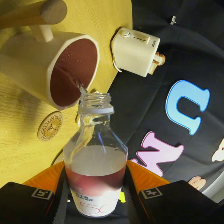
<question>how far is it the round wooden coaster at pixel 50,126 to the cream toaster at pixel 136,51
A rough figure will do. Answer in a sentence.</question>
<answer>The straight-line distance between the round wooden coaster at pixel 50,126 and the cream toaster at pixel 136,51 is 37 centimeters.</answer>
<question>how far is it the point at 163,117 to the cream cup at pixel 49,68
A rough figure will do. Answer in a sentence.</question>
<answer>The straight-line distance between the point at 163,117 and the cream cup at pixel 49,68 is 70 centimeters.</answer>
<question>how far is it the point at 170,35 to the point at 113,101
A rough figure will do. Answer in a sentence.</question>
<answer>The straight-line distance between the point at 170,35 and the point at 113,101 is 76 centimeters.</answer>
